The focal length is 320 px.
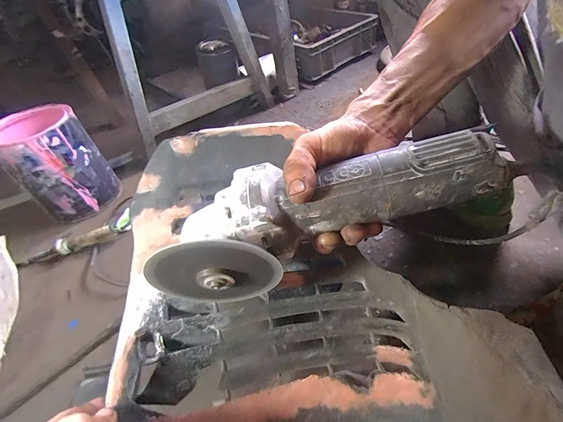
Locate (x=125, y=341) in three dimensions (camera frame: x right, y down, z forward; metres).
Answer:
(-0.138, 0.117, 0.305)

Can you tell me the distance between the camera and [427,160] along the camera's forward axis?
22.8 cm

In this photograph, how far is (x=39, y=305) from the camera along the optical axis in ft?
1.934

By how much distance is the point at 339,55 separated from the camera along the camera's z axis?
108.5cm

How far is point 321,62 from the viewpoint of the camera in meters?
1.042

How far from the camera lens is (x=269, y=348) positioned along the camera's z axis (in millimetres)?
353

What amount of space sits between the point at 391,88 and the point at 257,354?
0.303m

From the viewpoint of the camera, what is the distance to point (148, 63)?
44.55 inches

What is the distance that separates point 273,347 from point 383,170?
232 mm

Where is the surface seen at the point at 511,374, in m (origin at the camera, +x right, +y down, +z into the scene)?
(0.138, 0.098, 0.179)

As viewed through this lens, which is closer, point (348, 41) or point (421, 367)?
point (421, 367)

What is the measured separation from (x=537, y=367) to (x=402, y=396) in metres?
0.185

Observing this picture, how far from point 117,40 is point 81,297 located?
50.7 centimetres

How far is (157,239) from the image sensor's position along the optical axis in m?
0.341

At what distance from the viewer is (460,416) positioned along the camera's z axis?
25.5 cm

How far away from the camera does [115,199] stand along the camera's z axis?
2.474 ft

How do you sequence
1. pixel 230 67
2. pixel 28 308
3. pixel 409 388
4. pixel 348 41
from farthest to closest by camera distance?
pixel 348 41
pixel 230 67
pixel 28 308
pixel 409 388

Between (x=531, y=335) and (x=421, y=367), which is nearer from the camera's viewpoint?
(x=531, y=335)

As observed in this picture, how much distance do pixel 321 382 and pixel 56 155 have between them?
63.6 cm

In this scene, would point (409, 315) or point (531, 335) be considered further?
point (409, 315)

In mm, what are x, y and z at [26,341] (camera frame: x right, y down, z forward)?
(-374, 194, 522)

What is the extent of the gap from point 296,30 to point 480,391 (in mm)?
1208

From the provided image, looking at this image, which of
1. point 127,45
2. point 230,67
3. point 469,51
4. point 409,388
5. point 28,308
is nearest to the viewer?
point 469,51
